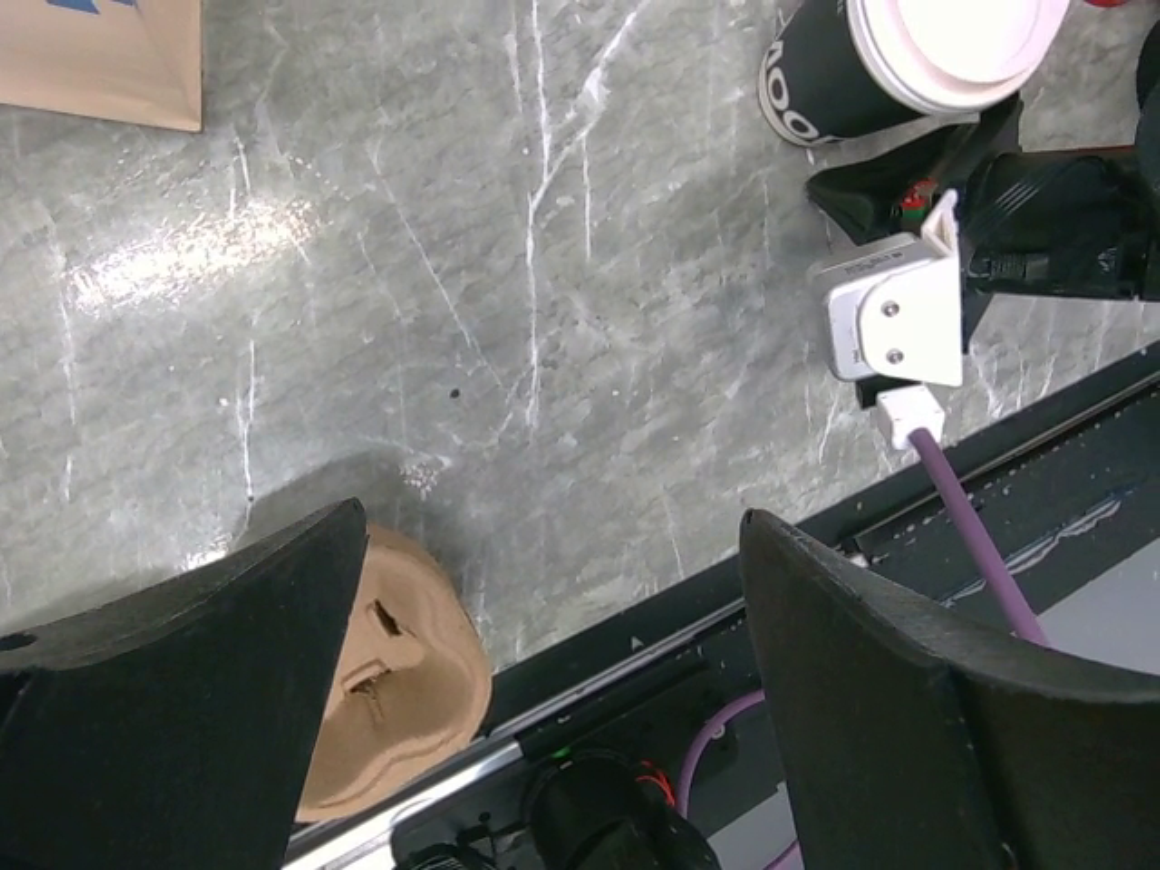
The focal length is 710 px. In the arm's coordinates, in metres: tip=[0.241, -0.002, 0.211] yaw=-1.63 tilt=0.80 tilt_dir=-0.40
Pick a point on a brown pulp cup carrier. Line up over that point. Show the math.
Brown pulp cup carrier: at (408, 698)
Where the gripper would land: (429, 417)
Gap right in the image ~ -0.017 m
Gap up in the image ~ -0.119 m
Image right, in the arm's axes = (cos(yaw), sin(yaw)) = (cos(-1.63), sin(-1.63)) = (-0.059, -0.998)
Image up, in the arm's axes = (-sin(yaw), cos(yaw)) = (0.998, -0.059)
Move = gap right * image right + gap up * image up = -0.017 * (-0.059, -0.998) + (-0.119) * (0.998, -0.059) = (-0.118, 0.024) m
Goal = tip + move = (0.241, -0.002) + (-0.118, 0.024) = (0.123, 0.022) m
Length of the move = sqrt((-0.118)**2 + 0.024**2) = 0.120 m
Lined up already (within 0.02 m)? 0.120 >= 0.02, so no
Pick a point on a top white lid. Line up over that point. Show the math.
Top white lid: at (981, 40)
Where the gripper would land: (429, 417)
Gap right in the image ~ 0.197 m
Gap up in the image ~ 0.154 m
Image right, in the arm's axes = (cos(yaw), sin(yaw)) = (cos(-1.63), sin(-1.63)) = (-0.059, -0.998)
Image up, in the arm's axes = (-sin(yaw), cos(yaw)) = (0.998, -0.059)
Move = gap right * image right + gap up * image up = 0.197 * (-0.059, -0.998) + 0.154 * (0.998, -0.059) = (0.142, -0.206) m
Goal = tip + move = (0.241, -0.002) + (0.142, -0.206) = (0.383, -0.208) m
Length of the move = sqrt(0.142**2 + (-0.206)**2) = 0.250 m
Lined up already (within 0.02 m)? 0.250 >= 0.02, so no
